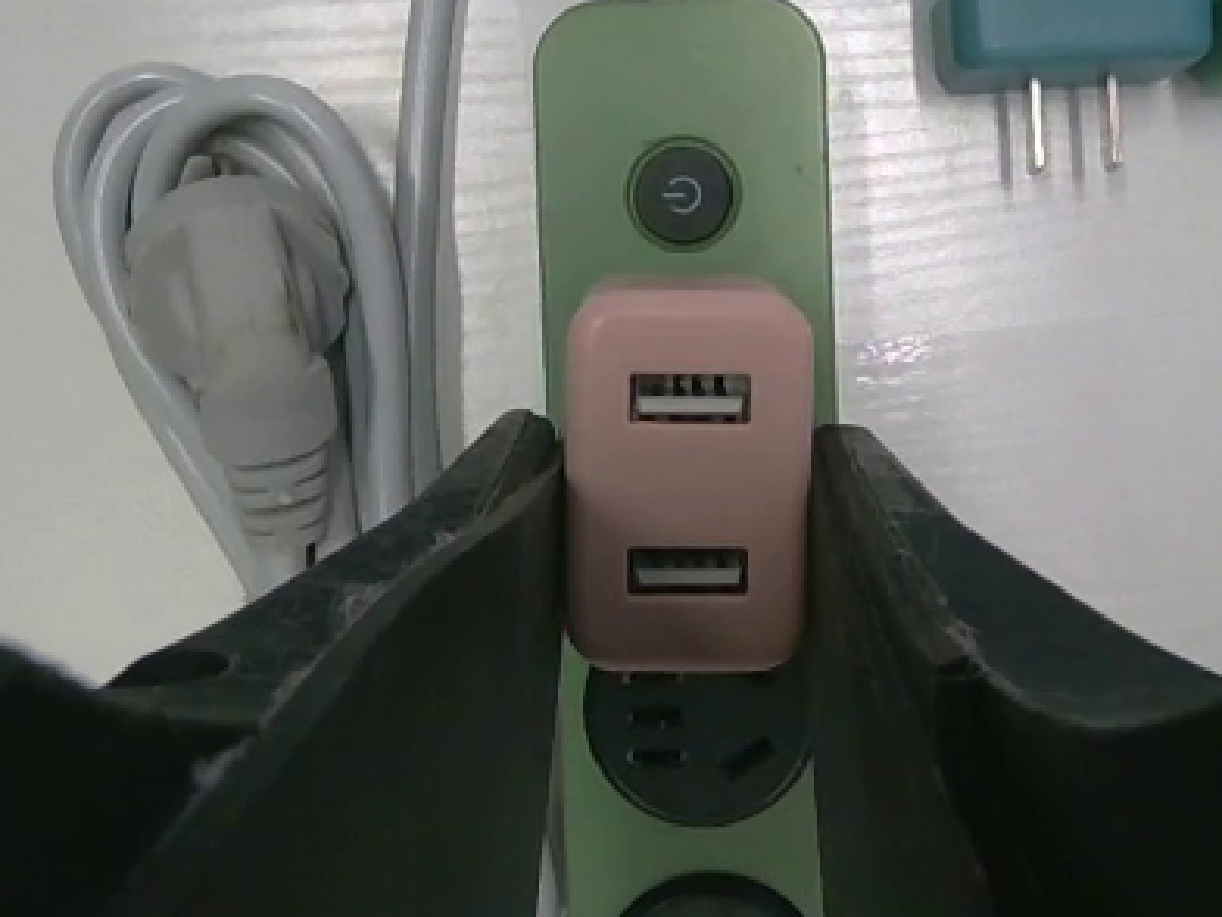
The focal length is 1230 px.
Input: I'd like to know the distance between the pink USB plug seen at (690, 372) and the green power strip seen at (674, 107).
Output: 7.4cm.
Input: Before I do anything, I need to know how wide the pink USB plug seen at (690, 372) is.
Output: 2.5cm.
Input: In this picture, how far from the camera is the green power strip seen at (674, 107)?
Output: 18.8cm.
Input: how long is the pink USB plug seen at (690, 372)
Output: 4.1cm.
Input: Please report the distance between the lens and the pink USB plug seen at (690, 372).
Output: 12.4cm.
